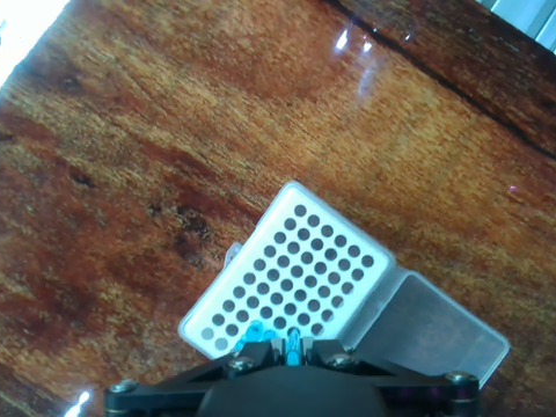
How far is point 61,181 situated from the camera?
0.386 meters

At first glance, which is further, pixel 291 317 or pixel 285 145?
pixel 285 145

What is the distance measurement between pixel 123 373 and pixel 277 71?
0.244 m

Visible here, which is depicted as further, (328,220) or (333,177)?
(333,177)

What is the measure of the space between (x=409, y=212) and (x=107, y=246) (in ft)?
0.722

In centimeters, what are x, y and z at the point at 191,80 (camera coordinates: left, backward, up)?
(6.3, -38.6, 9.4)

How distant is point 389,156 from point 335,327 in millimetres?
134

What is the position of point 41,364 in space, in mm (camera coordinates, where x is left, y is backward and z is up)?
(168, -383, -111)

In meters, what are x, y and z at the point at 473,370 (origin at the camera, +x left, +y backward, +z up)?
(-0.134, -0.356, -0.111)

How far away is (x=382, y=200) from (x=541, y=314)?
0.461 ft

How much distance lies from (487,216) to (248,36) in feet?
0.717

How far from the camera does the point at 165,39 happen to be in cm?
38.7

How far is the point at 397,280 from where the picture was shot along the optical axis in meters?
0.331

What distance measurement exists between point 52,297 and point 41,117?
0.130 m

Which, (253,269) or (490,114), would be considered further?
(490,114)

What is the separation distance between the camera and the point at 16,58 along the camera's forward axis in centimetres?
39.0

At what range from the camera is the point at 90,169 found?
386 millimetres

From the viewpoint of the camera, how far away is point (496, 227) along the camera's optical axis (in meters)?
0.376

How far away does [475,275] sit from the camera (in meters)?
0.375

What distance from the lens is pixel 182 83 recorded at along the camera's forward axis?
386mm

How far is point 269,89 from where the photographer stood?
384 millimetres
